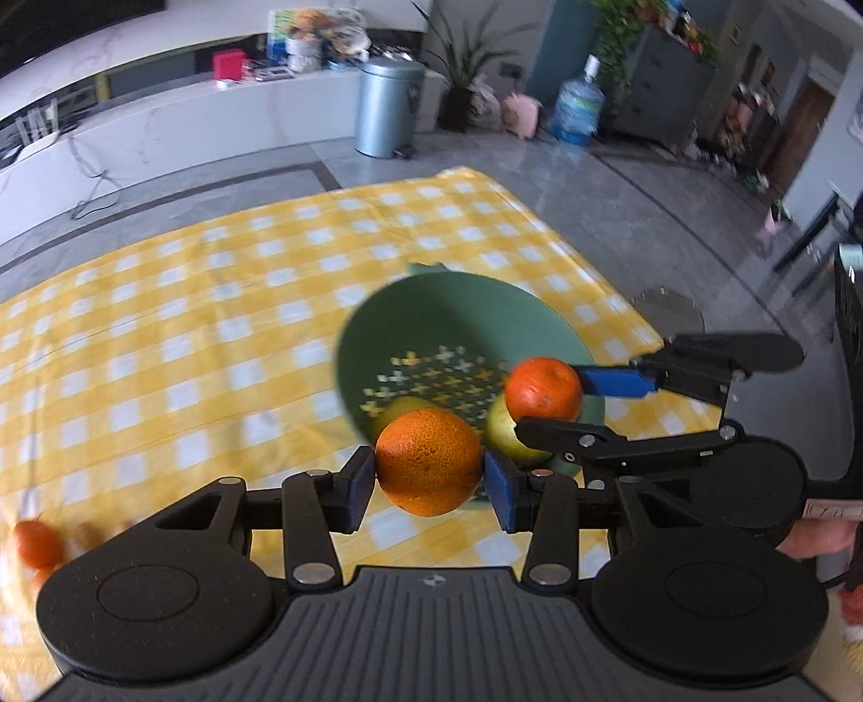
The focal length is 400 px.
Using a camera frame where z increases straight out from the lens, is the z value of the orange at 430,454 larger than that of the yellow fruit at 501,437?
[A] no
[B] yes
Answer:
[A]
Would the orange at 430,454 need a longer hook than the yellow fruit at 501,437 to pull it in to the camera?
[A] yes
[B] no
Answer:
[B]
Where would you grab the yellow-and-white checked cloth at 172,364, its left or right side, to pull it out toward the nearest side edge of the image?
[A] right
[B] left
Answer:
[B]
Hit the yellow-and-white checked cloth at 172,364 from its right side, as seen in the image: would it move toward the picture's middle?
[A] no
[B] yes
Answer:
[A]
